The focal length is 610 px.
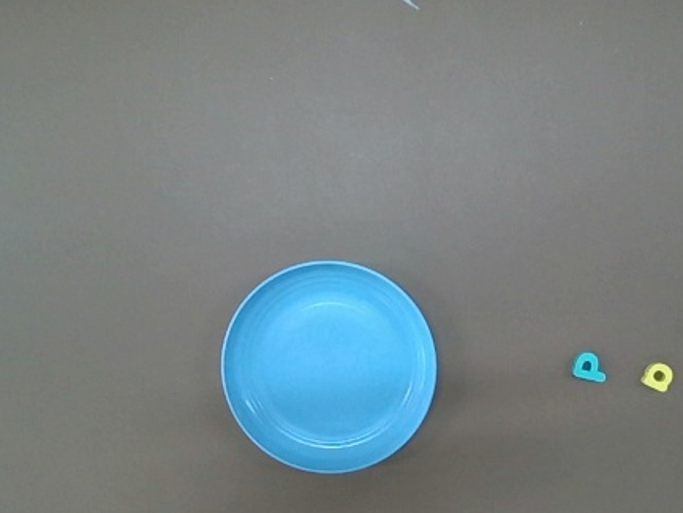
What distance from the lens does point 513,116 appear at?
570 mm

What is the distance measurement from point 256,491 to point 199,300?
0.637 ft

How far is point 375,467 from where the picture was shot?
1.898 ft

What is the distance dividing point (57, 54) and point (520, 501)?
60.9 centimetres

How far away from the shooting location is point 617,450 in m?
0.562

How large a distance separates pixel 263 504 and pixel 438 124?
1.314ft

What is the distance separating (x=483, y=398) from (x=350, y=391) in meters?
0.127

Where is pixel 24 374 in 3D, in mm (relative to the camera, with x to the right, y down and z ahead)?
(-307, 115, 602)

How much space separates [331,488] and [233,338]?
0.574 feet

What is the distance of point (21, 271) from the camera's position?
60.2cm

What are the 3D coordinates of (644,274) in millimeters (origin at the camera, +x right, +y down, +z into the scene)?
(286, 17, 561)

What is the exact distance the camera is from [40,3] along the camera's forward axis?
59.9 centimetres

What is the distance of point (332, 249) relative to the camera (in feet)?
1.908

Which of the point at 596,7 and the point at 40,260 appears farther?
the point at 40,260

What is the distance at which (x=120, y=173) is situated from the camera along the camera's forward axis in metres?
0.595

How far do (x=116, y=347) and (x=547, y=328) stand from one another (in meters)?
0.413

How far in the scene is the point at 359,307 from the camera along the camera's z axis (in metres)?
0.574

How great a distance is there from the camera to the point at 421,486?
1.889ft

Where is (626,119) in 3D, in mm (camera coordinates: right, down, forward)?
(265, -127, 562)
